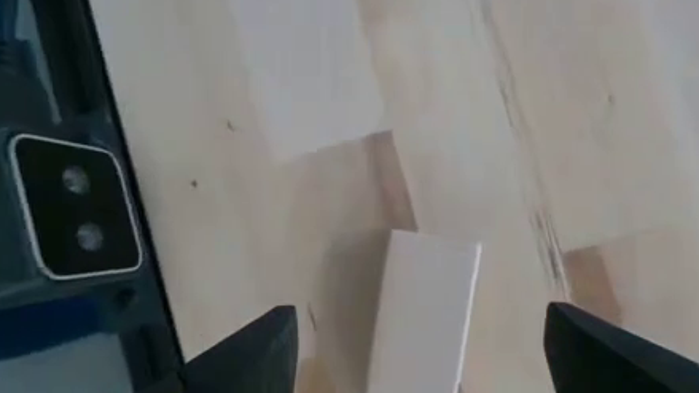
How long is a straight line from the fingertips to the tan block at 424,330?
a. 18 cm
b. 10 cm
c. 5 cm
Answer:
c.
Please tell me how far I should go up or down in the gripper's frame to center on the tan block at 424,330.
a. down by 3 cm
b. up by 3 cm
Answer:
a.
